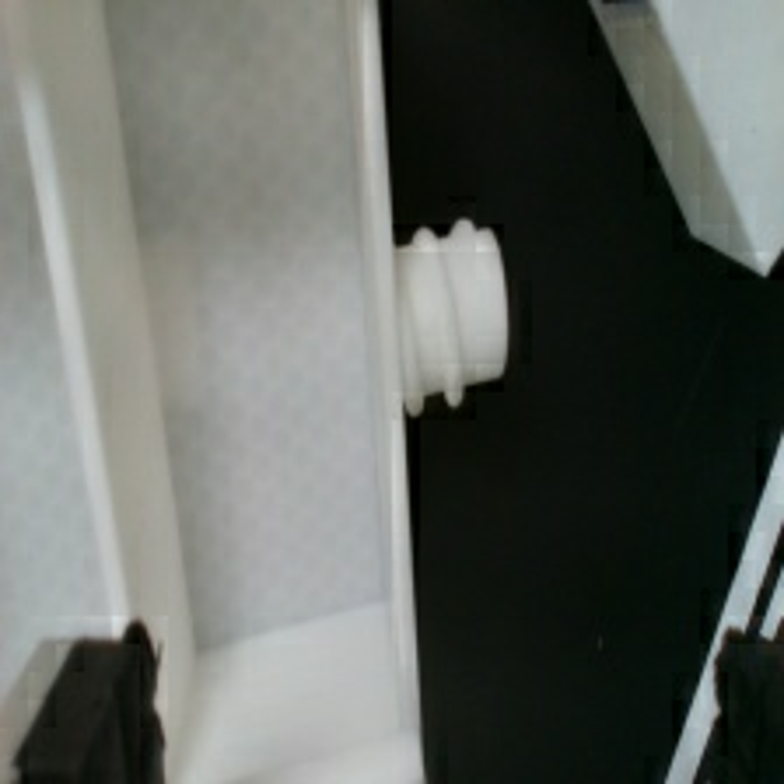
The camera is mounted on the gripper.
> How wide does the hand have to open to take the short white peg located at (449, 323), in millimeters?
About 24 mm
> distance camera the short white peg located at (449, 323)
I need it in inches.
About 4.8 in
